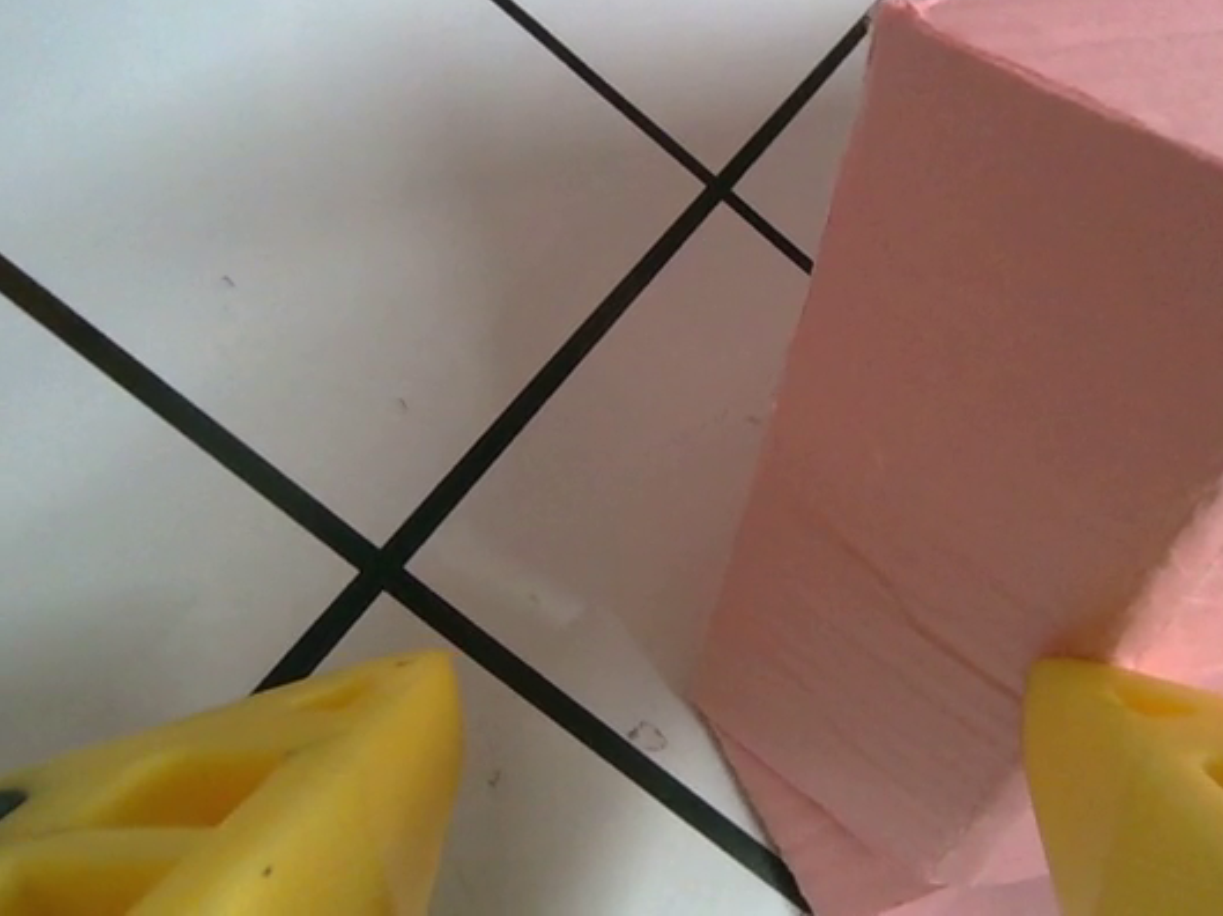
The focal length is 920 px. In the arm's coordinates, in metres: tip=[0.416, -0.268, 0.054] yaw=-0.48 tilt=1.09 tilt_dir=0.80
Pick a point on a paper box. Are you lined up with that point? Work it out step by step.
Paper box: at (1083, 385)
Going straight down, the gripper lands at: (596, 757)
Gap right in the picture ≈ 0.011 m
Gap up in the picture ≈ 0.018 m
Picture right, in the arm's axes = (cos(yaw), sin(yaw)) = (cos(-0.48), sin(-0.48)) = (0.887, -0.462)
Picture up, in the arm's axes = (-sin(yaw), cos(yaw)) = (0.462, 0.887)
Move = gap right * picture right + gap up * picture up = 0.011 * (0.887, -0.462) + 0.018 * (0.462, 0.887) = (0.018, 0.011) m
Target = tip + move = (0.416, -0.268) + (0.018, 0.011) = (0.434, -0.257) m
Distance to move = sqrt(0.018^2 + 0.011^2) = 0.021 m
Lined up (within 0.02 m)? 0.021 >= 0.02, so no
